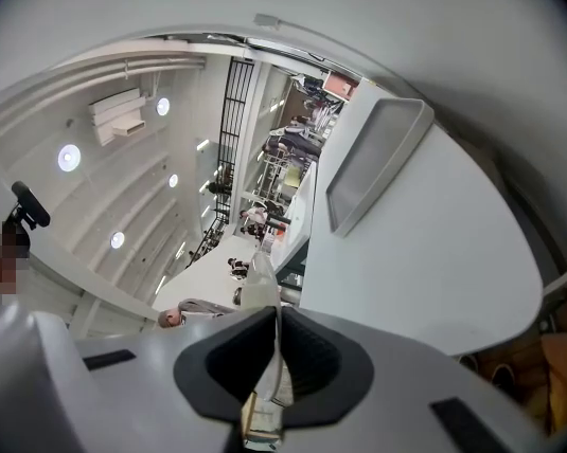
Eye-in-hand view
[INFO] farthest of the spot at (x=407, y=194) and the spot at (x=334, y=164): the spot at (x=334, y=164)
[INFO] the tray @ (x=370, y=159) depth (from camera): 41 cm
